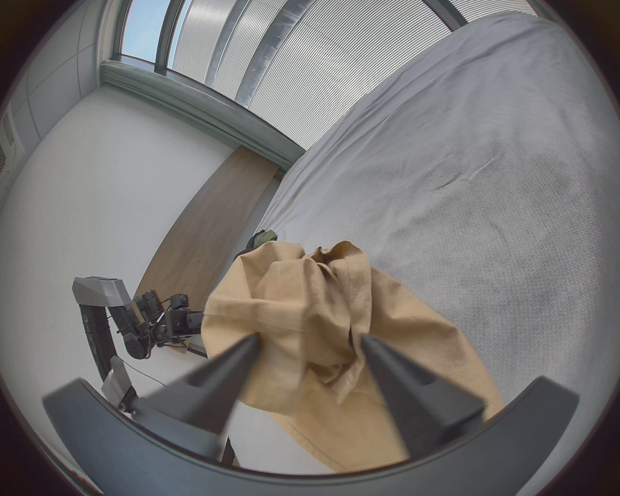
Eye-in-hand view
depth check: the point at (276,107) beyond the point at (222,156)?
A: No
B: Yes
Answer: A: No
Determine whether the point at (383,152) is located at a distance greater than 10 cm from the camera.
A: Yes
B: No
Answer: A: Yes
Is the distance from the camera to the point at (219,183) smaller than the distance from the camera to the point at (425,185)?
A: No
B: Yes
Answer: A: No
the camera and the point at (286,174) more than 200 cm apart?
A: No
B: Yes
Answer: A: No
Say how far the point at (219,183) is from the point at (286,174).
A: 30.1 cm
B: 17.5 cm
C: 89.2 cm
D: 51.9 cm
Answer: D: 51.9 cm
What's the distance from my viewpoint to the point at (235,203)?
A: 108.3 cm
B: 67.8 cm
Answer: A: 108.3 cm
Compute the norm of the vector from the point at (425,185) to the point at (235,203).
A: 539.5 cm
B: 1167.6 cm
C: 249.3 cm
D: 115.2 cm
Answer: D: 115.2 cm
